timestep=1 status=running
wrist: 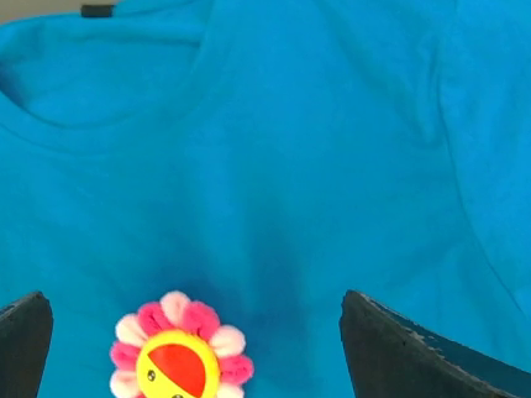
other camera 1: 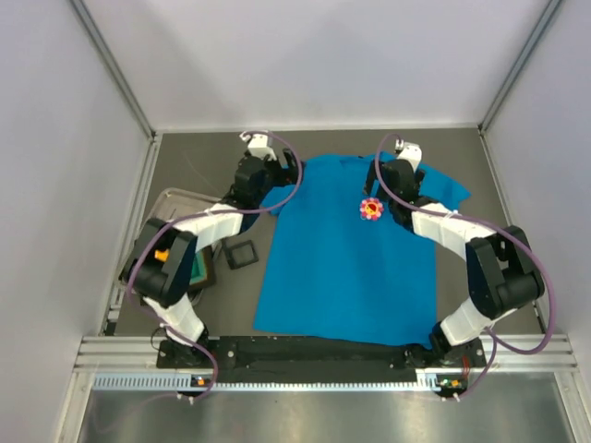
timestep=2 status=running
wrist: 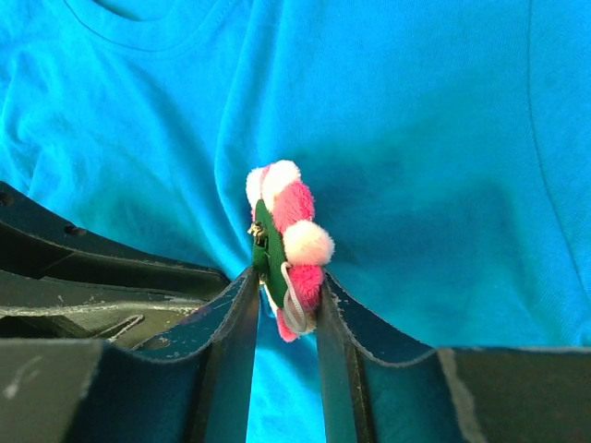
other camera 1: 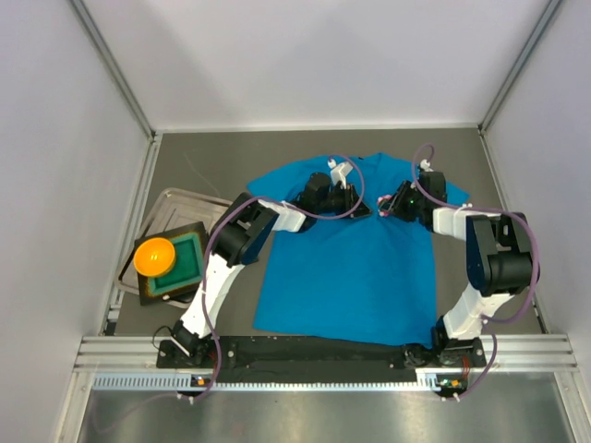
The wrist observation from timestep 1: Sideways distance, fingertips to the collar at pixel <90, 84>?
left: 6.2 centimetres

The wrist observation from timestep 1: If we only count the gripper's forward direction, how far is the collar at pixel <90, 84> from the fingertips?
16.1 centimetres

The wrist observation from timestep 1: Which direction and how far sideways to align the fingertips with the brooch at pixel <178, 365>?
left: 0.9 centimetres

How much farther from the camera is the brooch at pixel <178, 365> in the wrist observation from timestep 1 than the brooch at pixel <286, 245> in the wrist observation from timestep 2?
10.2 centimetres

